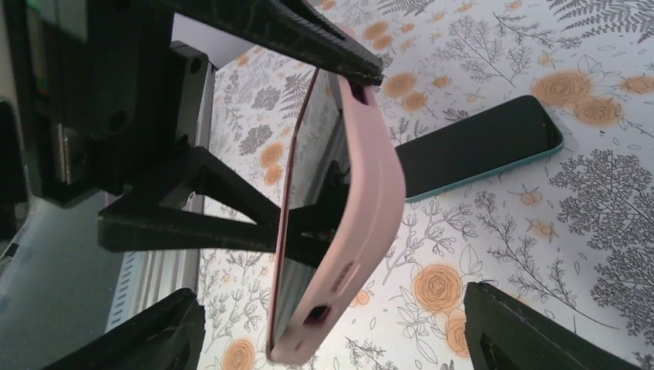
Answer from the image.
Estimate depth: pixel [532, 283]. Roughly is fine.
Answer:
About 237 mm.
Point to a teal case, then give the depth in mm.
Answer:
[480, 146], 308 mm
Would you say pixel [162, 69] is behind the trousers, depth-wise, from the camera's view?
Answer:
Not in view.
